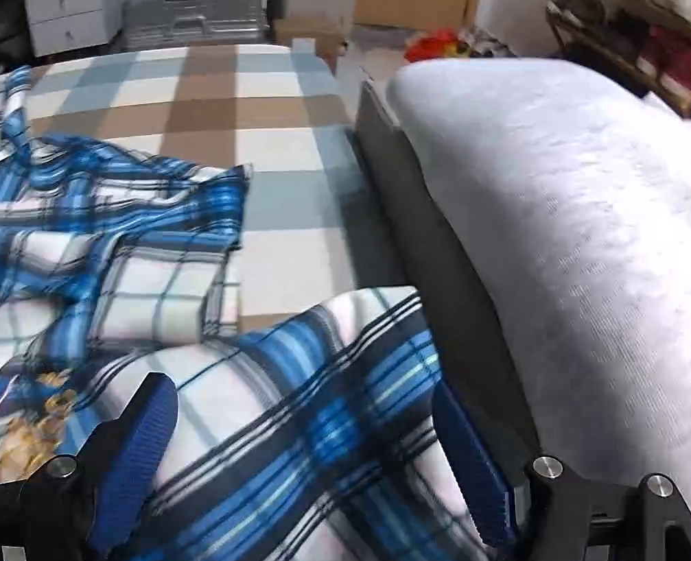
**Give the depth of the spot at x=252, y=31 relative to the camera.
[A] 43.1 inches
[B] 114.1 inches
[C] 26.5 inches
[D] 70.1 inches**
[A] 43.1 inches

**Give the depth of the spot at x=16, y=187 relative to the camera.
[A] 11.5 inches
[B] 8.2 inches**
[B] 8.2 inches

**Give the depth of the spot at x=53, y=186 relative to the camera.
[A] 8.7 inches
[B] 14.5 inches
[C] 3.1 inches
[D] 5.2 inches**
[A] 8.7 inches

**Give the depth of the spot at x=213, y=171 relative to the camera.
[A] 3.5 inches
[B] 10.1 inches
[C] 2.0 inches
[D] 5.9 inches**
[B] 10.1 inches

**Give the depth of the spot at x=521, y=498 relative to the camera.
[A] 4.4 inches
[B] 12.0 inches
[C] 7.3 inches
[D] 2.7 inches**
[D] 2.7 inches

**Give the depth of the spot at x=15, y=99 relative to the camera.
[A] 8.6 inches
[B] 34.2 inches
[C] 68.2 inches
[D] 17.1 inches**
[A] 8.6 inches

